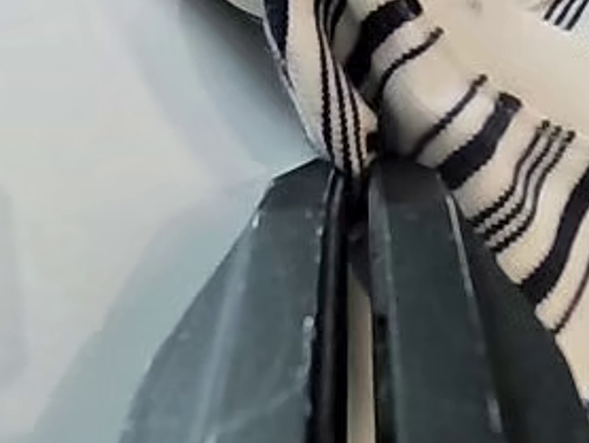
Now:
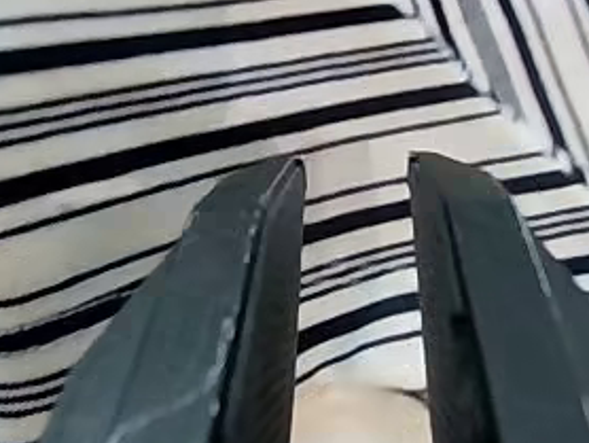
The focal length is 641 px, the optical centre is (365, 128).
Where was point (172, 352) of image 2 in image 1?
on the gripper
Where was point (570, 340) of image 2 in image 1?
on the gripper
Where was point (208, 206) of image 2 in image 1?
on the gripper
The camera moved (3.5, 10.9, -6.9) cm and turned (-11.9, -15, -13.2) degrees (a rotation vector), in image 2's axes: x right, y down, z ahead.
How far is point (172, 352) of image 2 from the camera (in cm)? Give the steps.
In image 1: it moves with the camera, so can't triangulate
Depth by eye: about 6.1 cm
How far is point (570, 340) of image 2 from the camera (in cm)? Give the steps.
In image 1: it moves with the camera, so can't triangulate
Depth by eye: about 6.1 cm
